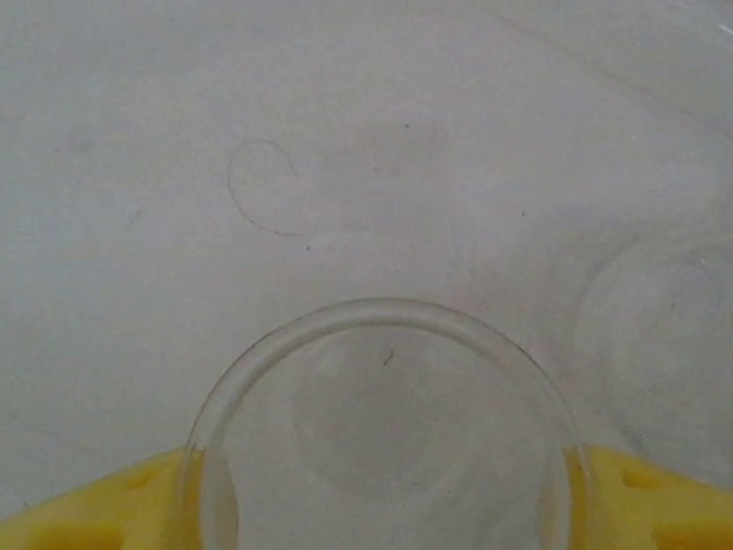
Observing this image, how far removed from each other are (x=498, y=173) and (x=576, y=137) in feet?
0.067

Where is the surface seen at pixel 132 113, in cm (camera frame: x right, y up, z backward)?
(-5.5, 3.8, -15.8)

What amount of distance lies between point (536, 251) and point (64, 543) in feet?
0.397

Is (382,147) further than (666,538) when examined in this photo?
Yes

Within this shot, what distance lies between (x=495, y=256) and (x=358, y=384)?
0.044 meters

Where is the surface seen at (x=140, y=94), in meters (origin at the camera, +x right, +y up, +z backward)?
(-0.053, 0.043, -0.158)

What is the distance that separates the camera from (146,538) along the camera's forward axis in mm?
70

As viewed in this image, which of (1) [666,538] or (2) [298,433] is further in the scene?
(2) [298,433]

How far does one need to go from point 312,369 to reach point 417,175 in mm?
51

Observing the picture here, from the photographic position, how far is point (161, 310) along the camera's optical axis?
0.535 ft

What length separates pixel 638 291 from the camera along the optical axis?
0.163m

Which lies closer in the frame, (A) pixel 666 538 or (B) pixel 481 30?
(A) pixel 666 538

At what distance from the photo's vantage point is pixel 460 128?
158 millimetres

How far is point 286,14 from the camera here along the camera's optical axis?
15.5 centimetres

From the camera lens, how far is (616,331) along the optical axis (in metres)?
0.164

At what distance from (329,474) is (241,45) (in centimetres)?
10.1

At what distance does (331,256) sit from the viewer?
0.161 meters

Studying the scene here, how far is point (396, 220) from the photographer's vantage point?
0.161m

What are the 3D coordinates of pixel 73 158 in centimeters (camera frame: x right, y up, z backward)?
(-6.9, 2.8, -16.0)

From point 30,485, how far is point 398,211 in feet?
0.367

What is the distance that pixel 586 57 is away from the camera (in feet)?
0.510
